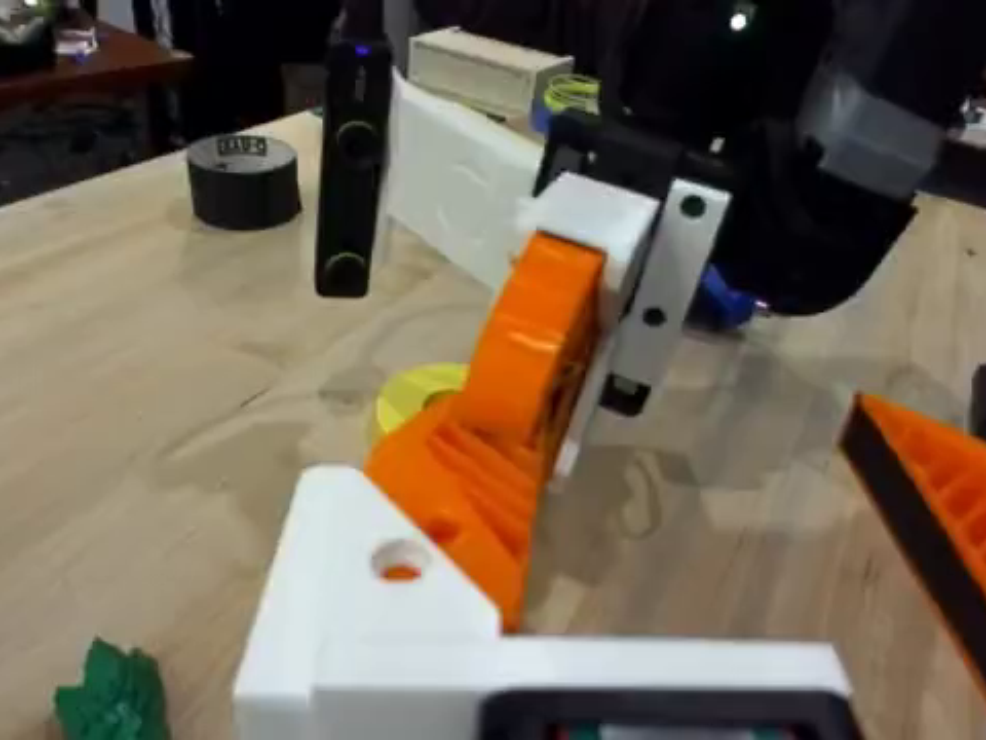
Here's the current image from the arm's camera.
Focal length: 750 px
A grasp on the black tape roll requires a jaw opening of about 79mm.
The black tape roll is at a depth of 592mm.
